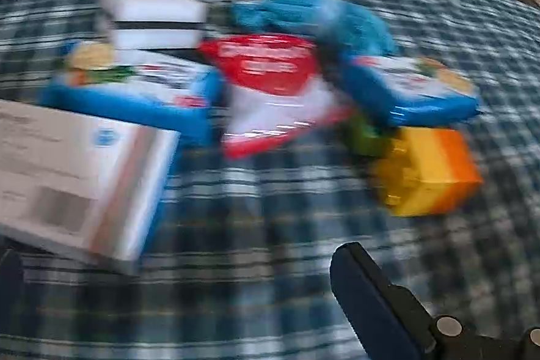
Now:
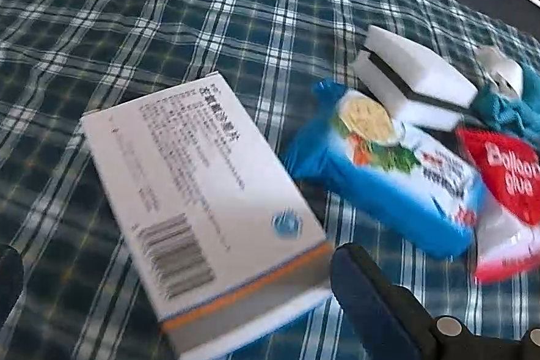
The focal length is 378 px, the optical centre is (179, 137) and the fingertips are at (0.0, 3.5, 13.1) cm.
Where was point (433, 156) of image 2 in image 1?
[156, 65]
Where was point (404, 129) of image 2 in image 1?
[125, 54]
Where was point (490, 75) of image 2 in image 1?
out of view
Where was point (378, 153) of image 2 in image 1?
[97, 76]
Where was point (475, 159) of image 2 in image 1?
[216, 58]
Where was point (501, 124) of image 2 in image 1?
[259, 28]
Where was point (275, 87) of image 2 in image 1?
[42, 62]
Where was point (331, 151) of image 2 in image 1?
[55, 85]
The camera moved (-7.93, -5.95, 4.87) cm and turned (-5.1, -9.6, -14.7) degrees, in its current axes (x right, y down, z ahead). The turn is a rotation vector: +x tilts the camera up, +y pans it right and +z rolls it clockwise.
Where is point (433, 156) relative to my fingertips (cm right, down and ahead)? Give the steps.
Match in image 1: (156, 65)
Lens distortion: too large to triangulate
Depth by eye: about 13.7 cm
Right of the camera: about 11.0 cm
Down from the camera: about 0.8 cm
From the fingertips = (right, down, depth) - fingertips = (11.0, 0.8, 13.7) - (0.0, 3.5, 13.1) = (11.0, -2.7, 0.6) cm
Is that point where the fingertips would close? no
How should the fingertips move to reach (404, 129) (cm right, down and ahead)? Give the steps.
Match in image 1: (125, 54)
Lens distortion: too large to triangulate
Depth by eye: about 14.4 cm
Right of the camera: about 9.8 cm
Down from the camera: about -0.4 cm
From the fingertips = (right, down, depth) - fingertips = (9.8, -0.4, 14.4) - (0.0, 3.5, 13.1) = (9.8, -3.9, 1.3) cm
Is that point where the fingertips would close? no
